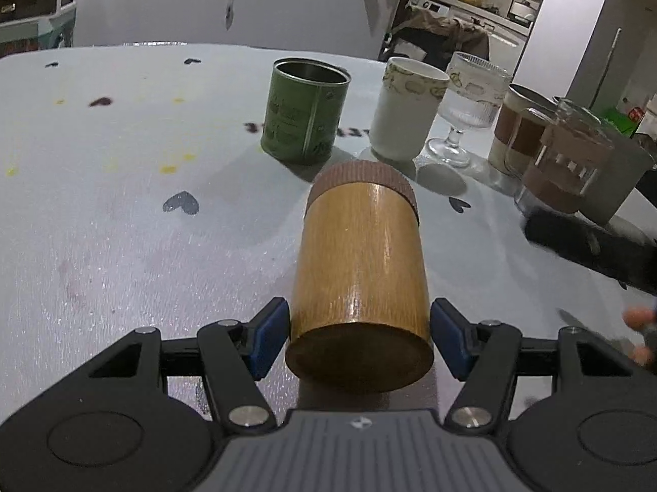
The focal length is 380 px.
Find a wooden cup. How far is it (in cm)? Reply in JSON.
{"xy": [359, 304], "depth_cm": 12.6}
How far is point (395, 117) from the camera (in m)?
0.361
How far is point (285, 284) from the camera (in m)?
0.230
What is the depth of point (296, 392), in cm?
17.5
